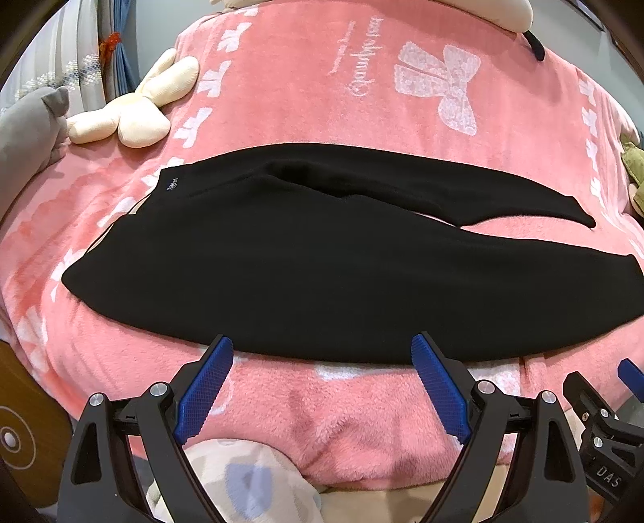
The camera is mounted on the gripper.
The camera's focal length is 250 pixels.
Please verify whether the lens is less than 30 centimeters from the pink blanket at <362, 410>.
1: Yes
2: No
1: Yes
Which has more distance from the camera: point <249, 249> or point <464, 406>?
1: point <249, 249>
2: point <464, 406>
1: point <249, 249>
Which object lies further away from the lens, the pants at <305, 257> or point <212, 151>?
1: point <212, 151>
2: the pants at <305, 257>
1: point <212, 151>
